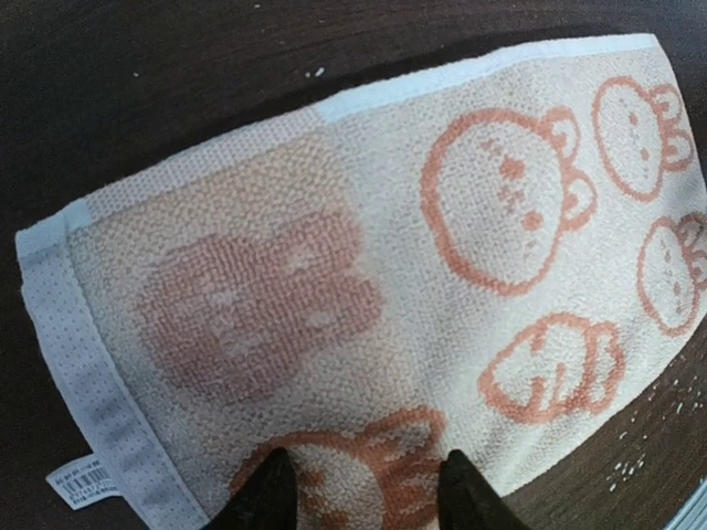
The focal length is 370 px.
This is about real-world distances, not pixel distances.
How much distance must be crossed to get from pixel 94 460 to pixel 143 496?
2.1 centimetres

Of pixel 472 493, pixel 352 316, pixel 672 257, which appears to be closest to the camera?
pixel 472 493

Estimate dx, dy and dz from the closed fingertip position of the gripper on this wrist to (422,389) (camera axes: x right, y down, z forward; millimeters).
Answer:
(15, -23, 0)

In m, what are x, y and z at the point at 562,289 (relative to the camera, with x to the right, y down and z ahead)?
(0.062, 0.004, 0.104)

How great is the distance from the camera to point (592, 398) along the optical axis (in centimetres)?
10.2

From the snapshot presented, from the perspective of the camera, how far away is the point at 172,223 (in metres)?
0.080

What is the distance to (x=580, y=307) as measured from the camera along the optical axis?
10.5cm

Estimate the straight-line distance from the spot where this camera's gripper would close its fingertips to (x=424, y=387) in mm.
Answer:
28

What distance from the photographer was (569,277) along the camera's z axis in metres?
0.104

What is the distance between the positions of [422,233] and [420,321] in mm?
22

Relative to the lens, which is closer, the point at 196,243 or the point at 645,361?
the point at 196,243

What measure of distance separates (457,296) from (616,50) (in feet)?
0.388

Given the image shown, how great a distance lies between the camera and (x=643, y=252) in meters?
0.110

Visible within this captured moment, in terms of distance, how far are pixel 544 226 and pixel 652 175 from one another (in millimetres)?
64

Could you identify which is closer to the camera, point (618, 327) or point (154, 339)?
point (154, 339)

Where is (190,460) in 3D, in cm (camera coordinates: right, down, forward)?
(-4.6, 4.9, 8.3)

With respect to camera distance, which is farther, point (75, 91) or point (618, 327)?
point (618, 327)

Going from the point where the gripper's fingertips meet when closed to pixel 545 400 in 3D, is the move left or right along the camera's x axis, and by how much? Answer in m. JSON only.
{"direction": "right", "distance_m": 0.055}

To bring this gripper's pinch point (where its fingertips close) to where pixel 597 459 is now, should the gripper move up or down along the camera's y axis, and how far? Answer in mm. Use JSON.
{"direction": "down", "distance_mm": 30}

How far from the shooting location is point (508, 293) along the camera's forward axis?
99 mm

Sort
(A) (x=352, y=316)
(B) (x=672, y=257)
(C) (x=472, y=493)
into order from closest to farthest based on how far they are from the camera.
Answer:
(C) (x=472, y=493) < (A) (x=352, y=316) < (B) (x=672, y=257)

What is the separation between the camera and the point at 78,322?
0.072 m

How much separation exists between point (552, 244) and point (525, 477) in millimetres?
74

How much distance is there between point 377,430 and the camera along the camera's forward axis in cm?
9.2

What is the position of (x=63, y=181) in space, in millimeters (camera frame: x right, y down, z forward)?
(-86, -27, 81)

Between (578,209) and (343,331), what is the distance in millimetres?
82

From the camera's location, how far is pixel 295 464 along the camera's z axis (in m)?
0.088
